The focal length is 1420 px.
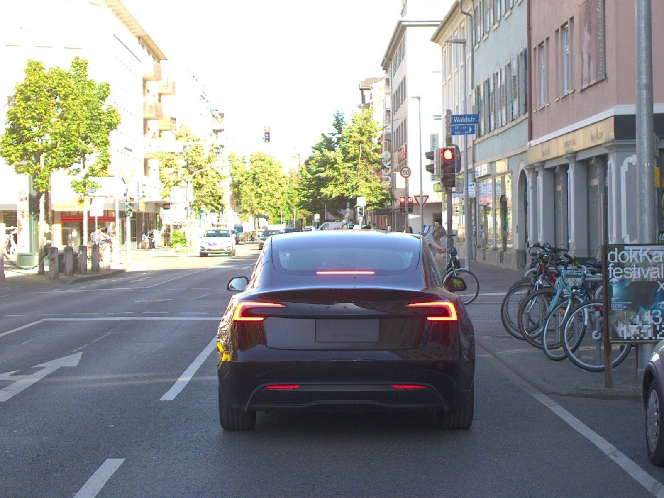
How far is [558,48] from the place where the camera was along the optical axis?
40.6 metres

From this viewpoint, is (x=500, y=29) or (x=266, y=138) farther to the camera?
(x=266, y=138)

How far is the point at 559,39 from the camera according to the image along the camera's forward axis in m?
40.5

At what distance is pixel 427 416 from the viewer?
9698mm

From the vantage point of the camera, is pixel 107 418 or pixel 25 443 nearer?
pixel 25 443

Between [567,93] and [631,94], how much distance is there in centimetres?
822

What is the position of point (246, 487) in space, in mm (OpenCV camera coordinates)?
(-500, 1387, 8353)

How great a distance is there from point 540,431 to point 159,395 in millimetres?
3840

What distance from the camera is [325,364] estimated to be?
947 centimetres

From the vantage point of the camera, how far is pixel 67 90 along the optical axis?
48.6 m

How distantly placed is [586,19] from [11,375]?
25.2 m

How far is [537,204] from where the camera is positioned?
46.9m

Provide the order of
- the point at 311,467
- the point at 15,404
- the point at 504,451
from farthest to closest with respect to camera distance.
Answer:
the point at 15,404, the point at 504,451, the point at 311,467

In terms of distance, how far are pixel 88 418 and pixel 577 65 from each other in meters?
28.9

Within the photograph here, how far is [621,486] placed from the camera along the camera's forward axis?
8.27m

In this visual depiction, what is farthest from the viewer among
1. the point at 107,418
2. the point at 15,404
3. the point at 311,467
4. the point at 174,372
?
the point at 174,372

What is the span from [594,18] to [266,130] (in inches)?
1375

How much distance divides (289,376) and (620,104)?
24.0 metres

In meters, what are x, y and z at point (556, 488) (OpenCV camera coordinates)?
(1.31, 1.39, 8.29)

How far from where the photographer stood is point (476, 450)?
9.50 metres

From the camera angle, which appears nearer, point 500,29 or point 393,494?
point 393,494

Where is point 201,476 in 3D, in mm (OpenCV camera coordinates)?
(-788, 1366, 8596)

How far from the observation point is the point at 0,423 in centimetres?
1100
